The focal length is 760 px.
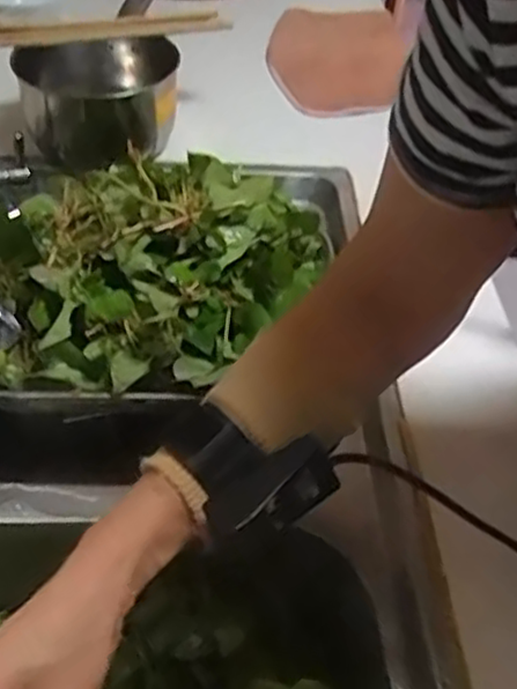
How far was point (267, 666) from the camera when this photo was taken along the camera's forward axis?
55.3 centimetres

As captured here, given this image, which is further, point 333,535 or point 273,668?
point 273,668

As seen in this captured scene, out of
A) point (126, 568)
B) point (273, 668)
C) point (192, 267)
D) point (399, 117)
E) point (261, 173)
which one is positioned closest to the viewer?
point (399, 117)

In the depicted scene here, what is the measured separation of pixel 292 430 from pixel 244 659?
0.21 m

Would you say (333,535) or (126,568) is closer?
(126,568)

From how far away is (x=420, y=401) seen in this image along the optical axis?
0.63 m

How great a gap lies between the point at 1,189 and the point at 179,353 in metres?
0.27

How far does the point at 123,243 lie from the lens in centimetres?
61.3

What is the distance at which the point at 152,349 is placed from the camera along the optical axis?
1.961ft

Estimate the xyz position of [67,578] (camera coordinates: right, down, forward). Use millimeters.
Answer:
(-98, 118, 401)

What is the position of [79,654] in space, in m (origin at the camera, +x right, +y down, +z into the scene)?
(-0.086, 0.148, 0.381)

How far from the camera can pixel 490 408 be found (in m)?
0.63

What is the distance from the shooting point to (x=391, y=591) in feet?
1.58

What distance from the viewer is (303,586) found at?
0.58 metres

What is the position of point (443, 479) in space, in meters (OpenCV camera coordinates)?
(0.147, 0.106, 0.628)

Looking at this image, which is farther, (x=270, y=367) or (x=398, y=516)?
(x=398, y=516)

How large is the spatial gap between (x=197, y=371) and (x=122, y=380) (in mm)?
57

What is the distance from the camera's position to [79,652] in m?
0.38

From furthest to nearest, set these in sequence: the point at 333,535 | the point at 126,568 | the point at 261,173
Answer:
the point at 261,173 > the point at 333,535 > the point at 126,568

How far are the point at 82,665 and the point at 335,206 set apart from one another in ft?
1.68

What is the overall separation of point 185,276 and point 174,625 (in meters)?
0.26

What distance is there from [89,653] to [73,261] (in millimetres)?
324

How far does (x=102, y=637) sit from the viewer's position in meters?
0.39
